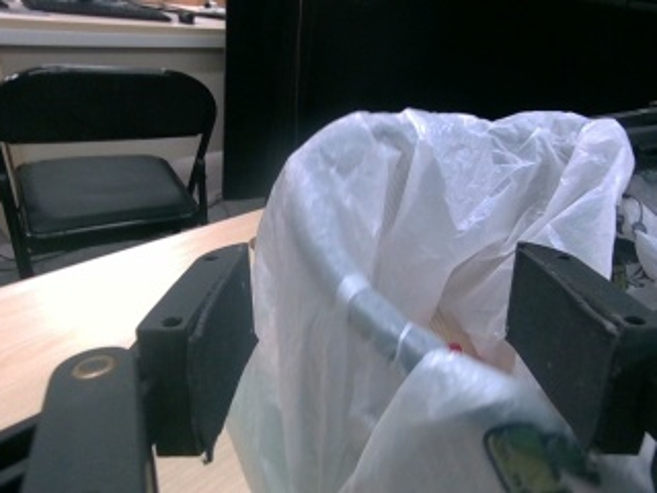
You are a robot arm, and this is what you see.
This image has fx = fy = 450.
Please report the distance between the lens and the point at 68,183. (Unit: mm) Digits only.
1125
What depth does the camera see the point at 64,103 at in mm? Digits only.
861
Where along the depth axis is the point at 290,68, counting from the camera in mm? Digits only.
1561
What distance is the point at 79,97 from the camera at in mm? Digits only.
863
Please identify which of the point at 302,81 and the point at 625,81 is nearest the camera.
point at 625,81
Is the point at 187,325 more than 100 mm from where the picture was taken? Return a boolean.
False
